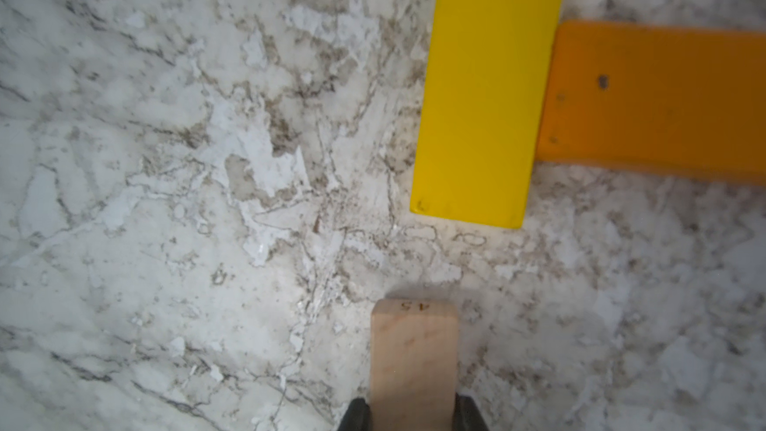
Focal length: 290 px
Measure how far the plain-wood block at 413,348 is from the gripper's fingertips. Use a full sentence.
Measured from the fingertips, the plain-wood block at 413,348 is 0.029 m away.

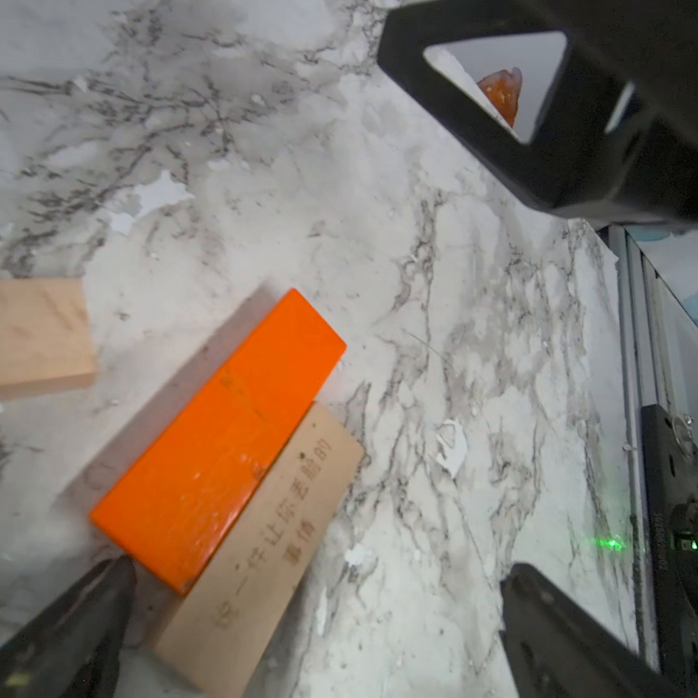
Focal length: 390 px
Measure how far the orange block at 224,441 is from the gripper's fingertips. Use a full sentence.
Measured from the fingertips, the orange block at 224,441 is 0.040 m away.

